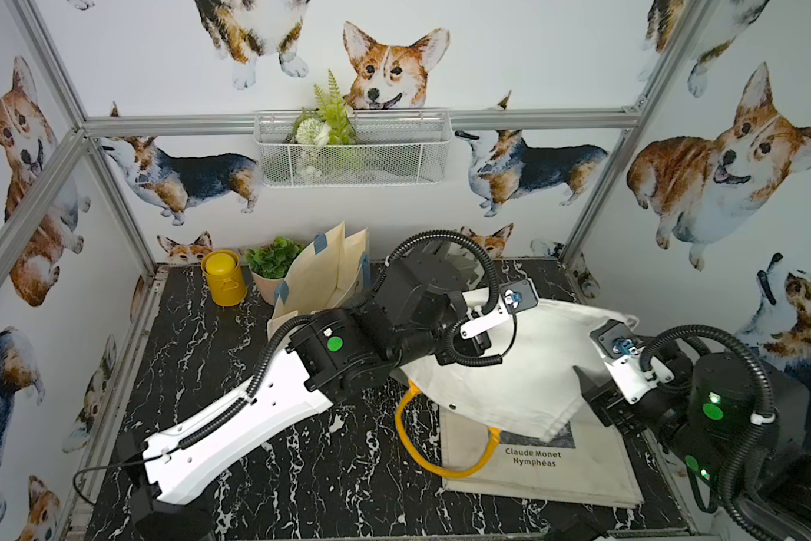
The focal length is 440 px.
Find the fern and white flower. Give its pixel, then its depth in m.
(317, 128), 0.840 m
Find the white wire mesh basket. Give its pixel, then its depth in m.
(388, 148), 0.863 m
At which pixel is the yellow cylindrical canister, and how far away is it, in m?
(226, 282), 1.081 m
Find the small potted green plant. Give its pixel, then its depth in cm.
(269, 265), 104.5 cm
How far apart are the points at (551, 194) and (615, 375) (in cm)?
76.8
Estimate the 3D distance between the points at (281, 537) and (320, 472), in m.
0.134
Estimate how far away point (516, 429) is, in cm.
68.2
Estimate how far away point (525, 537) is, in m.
0.809
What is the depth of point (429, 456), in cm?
89.2
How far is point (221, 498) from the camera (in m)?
0.844
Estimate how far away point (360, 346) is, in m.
0.418
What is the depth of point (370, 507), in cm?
83.3
